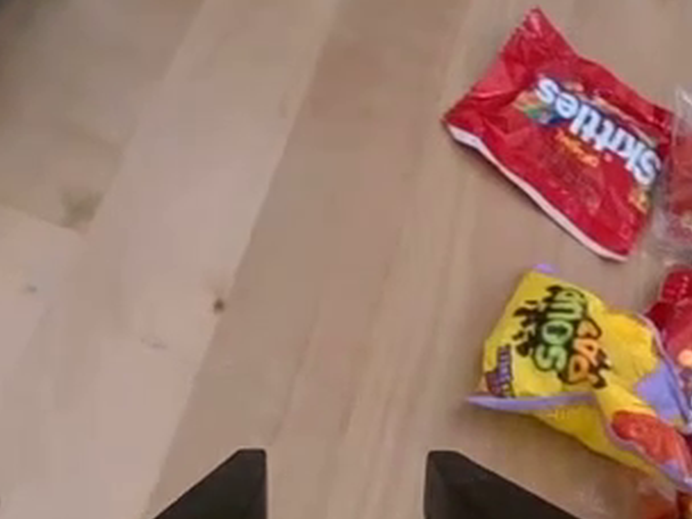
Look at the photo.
**I'm wondering whether the yellow packet at (577,369) is less wide than 55 millimeters.
a: Yes b: No**
a

**Which would the camera see as farther away: the yellow packet at (577,369) or the red packet at (552,117)?
a: the yellow packet b: the red packet**
b

**Grasp planning: width of the red packet at (552,117)?
a: 77 millimeters b: 43 millimeters**
a

**dist the yellow packet at (577,369) to the red packet at (552,117)?
a: 184 millimeters b: 105 millimeters**
b

**How long is the yellow packet at (577,369) at its longest point?
a: 61 millimeters b: 40 millimeters c: 92 millimeters**
a

